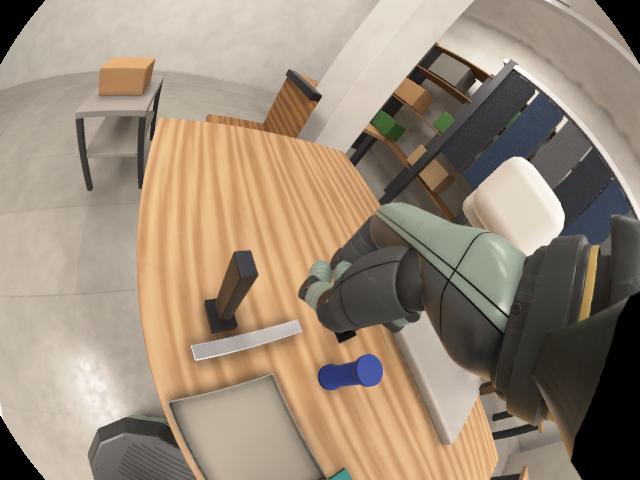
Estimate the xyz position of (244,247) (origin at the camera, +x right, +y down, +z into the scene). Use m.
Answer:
(-0.177, 0.018, 0.494)

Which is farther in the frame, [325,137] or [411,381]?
[325,137]

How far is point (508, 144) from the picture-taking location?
1.435 meters

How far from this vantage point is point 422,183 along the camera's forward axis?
8.587ft

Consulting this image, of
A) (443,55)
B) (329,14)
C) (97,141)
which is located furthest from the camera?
(329,14)

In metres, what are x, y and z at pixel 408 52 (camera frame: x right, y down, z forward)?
(0.524, -1.110, 0.891)

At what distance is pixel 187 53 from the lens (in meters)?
2.110

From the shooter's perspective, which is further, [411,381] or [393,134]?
[393,134]

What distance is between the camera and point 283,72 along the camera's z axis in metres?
3.183

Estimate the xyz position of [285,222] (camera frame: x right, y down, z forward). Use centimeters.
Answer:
(-9.7, -4.9, 61.2)

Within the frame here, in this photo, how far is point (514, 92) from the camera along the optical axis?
4.022 ft

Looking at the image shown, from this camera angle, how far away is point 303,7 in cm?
212.5

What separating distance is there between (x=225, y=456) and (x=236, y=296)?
0.297 m

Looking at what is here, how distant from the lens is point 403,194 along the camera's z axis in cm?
354.5

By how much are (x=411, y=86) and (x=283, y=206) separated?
127.43 inches

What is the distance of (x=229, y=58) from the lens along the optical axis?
2540mm

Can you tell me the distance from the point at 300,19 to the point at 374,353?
437.6 cm

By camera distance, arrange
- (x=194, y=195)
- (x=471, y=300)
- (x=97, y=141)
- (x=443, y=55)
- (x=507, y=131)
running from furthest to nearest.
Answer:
(x=443, y=55), (x=507, y=131), (x=97, y=141), (x=194, y=195), (x=471, y=300)

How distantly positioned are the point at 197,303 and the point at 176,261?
9.9 cm

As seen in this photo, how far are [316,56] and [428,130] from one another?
2451mm

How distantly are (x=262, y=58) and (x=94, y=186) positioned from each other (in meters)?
3.380

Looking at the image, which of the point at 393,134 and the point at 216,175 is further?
the point at 393,134

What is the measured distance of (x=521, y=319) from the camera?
3.9cm
